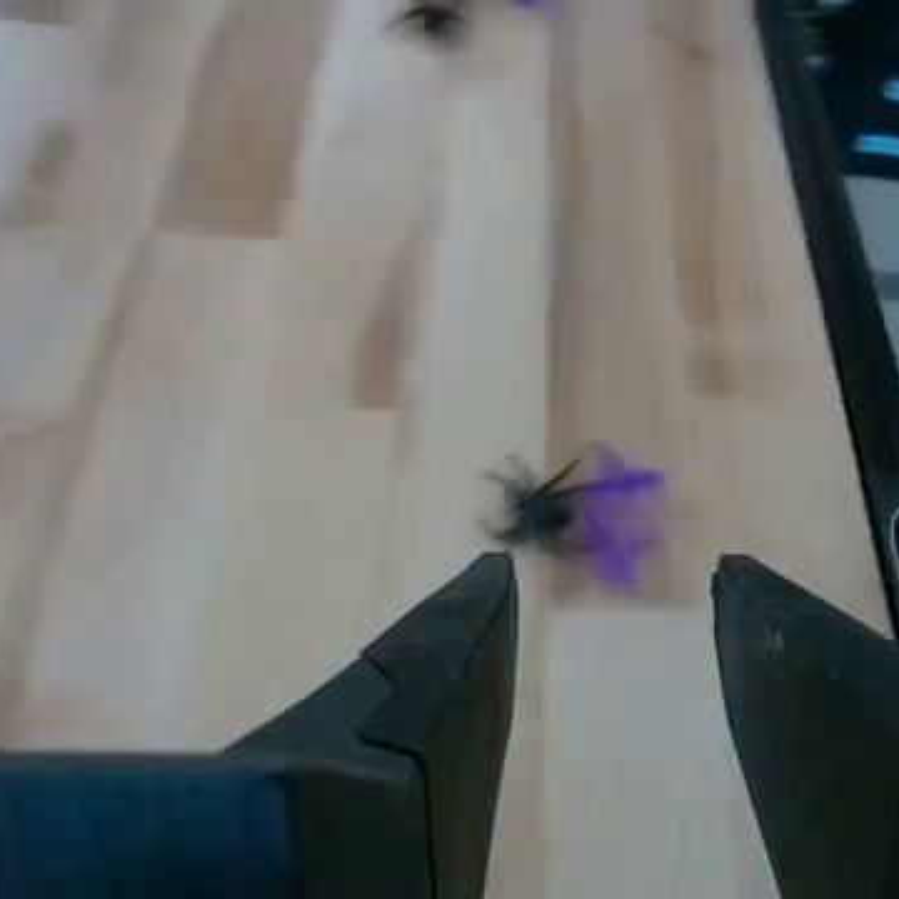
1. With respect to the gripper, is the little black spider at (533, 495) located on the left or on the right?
Looks like left.
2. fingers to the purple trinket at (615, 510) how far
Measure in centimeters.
About 12 centimeters.
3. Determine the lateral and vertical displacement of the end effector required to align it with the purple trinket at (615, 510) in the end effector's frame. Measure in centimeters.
In the end effector's frame, pointing the fingers straight at the purple trinket at (615, 510) calls for a shift of 1 centimeter to the right and 4 centimeters down.
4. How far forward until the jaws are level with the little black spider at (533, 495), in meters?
I'd say 0.11 meters.
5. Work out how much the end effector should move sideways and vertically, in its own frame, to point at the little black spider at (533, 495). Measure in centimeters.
The gripper should go 2 centimeters to the left and 3 centimeters down.
